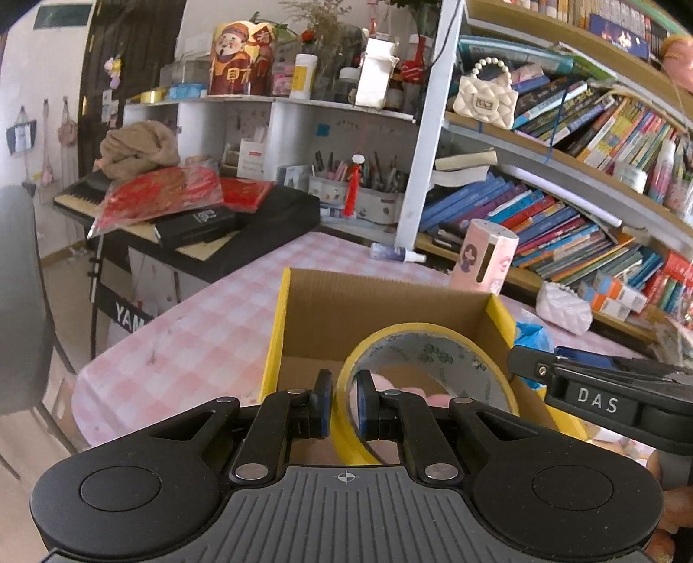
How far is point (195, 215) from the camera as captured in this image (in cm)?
56.5

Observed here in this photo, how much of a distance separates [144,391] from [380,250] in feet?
1.633

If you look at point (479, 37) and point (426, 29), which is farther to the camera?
point (426, 29)

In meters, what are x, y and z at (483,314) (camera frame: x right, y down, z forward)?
(0.157, 0.018, 0.354)

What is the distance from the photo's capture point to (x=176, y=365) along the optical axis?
12.73 inches

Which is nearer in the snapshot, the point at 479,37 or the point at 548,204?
the point at 479,37

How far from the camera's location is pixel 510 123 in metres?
0.494

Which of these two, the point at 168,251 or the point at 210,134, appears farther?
the point at 210,134

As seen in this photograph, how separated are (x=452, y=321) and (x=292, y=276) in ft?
0.630

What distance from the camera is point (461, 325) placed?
370 mm

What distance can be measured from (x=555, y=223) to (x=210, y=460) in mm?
759

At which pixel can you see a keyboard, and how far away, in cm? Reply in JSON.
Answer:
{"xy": [283, 225], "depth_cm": 65.6}

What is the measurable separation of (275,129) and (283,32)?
14.15 inches

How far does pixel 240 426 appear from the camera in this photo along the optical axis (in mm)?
85

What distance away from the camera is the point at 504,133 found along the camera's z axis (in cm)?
51.7

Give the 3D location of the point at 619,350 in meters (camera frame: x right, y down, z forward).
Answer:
(0.597, 0.114, 0.521)

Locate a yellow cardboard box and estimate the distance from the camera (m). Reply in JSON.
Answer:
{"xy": [277, 329], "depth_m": 0.234}

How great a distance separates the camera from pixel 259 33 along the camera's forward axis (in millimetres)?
634

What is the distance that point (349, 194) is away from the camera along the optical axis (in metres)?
0.676

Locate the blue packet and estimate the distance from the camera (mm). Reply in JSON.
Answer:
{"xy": [535, 338], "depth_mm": 189}

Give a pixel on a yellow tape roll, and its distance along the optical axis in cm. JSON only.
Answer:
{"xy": [433, 347], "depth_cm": 15.1}
